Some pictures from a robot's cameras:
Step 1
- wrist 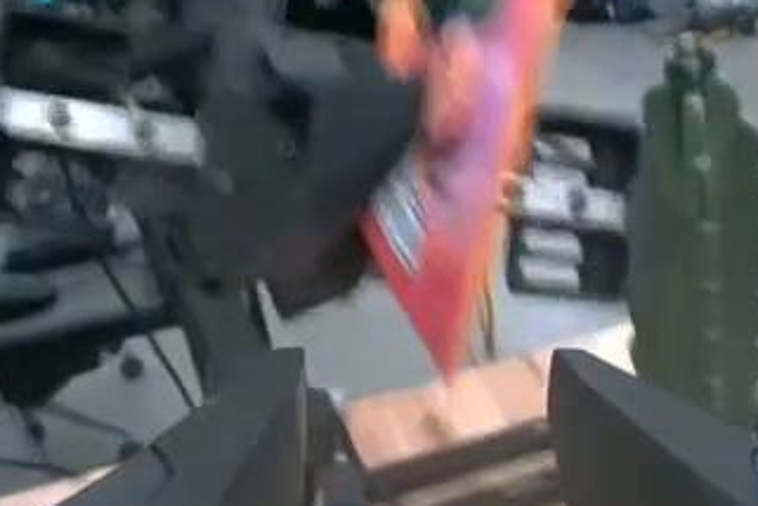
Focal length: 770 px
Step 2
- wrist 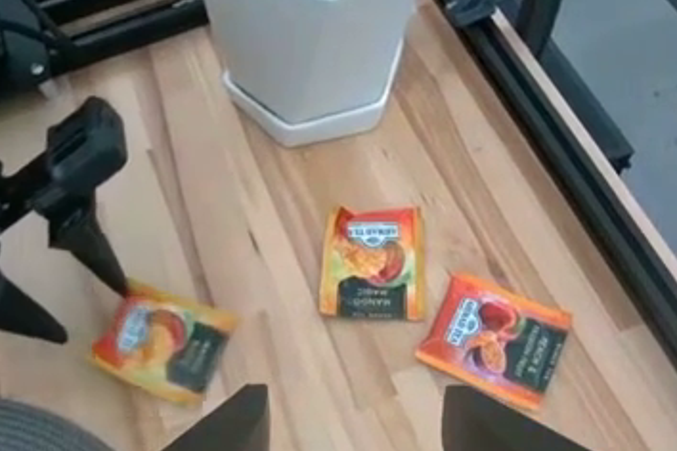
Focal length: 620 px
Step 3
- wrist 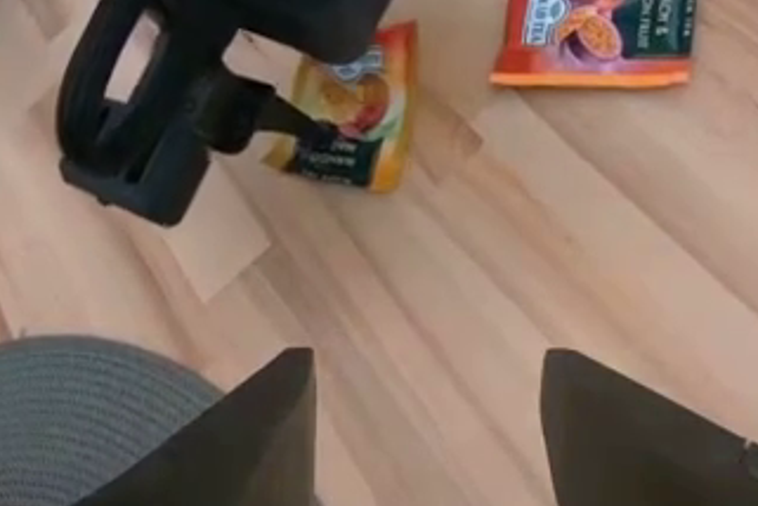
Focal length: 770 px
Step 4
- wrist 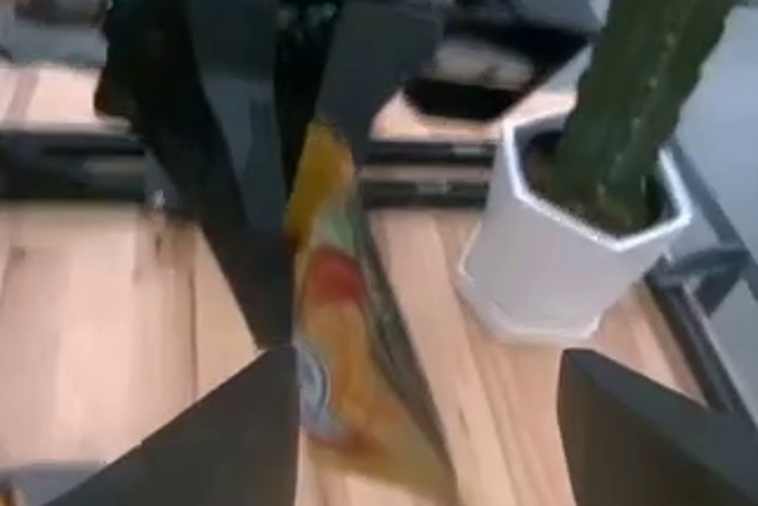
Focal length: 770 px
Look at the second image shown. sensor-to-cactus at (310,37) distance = 34.6 centimetres
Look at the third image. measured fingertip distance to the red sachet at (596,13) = 24.0 centimetres
